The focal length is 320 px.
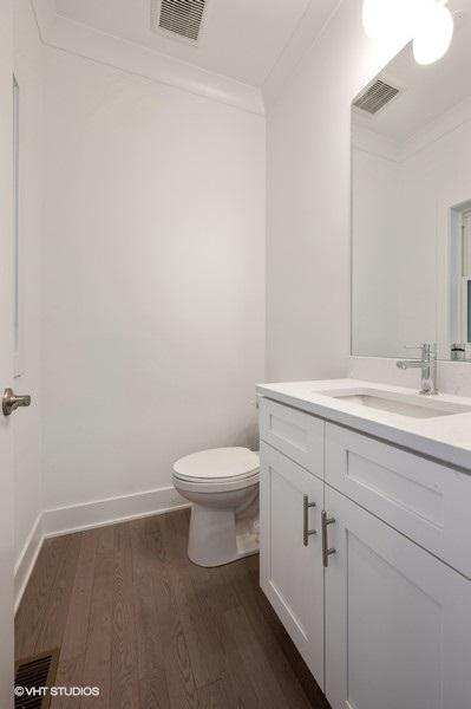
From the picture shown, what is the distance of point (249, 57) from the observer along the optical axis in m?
1.82

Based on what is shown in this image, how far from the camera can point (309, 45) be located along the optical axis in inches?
64.2

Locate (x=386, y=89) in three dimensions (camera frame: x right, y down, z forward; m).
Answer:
(0.58, -1.02, 1.23)

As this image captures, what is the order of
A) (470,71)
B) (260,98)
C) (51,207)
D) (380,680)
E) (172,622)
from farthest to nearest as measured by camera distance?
(260,98)
(51,207)
(172,622)
(470,71)
(380,680)

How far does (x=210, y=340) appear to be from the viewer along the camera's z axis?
2010mm

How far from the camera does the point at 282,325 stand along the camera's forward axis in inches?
77.3

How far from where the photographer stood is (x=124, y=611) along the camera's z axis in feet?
3.94

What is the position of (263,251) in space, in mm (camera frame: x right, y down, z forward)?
(190, -693, 2152)

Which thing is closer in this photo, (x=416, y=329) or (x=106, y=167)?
(x=416, y=329)

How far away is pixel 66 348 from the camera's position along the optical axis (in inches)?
66.0

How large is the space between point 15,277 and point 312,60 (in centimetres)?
177

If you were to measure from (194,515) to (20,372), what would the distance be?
97cm

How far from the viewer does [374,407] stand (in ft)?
3.85

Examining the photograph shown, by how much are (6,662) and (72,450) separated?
1.08 metres

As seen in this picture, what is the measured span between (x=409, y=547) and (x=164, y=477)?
157 cm

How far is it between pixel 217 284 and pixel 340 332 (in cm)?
87

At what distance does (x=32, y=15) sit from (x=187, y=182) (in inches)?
35.9

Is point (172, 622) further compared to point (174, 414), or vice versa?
point (174, 414)

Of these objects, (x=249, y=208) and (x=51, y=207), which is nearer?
(x=51, y=207)

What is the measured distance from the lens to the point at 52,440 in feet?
5.44

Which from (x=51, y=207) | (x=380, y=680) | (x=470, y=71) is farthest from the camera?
(x=51, y=207)

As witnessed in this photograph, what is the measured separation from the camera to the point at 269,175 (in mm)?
2084

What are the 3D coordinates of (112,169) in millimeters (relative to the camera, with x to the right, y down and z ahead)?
(-666, -1001, 1738)
